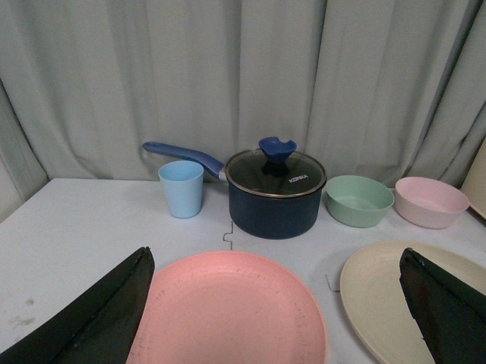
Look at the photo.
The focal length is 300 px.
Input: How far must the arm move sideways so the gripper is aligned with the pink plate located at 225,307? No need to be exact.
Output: left 3cm
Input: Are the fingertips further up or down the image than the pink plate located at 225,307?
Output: up
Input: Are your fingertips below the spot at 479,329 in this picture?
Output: no
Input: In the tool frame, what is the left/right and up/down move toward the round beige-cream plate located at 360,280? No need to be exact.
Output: right 15cm, down 25cm
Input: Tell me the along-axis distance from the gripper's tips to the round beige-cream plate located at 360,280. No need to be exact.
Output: 21cm
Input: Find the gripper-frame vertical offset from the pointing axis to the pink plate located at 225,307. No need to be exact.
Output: down 26cm
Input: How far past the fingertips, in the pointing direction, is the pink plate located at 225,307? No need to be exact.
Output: 18cm
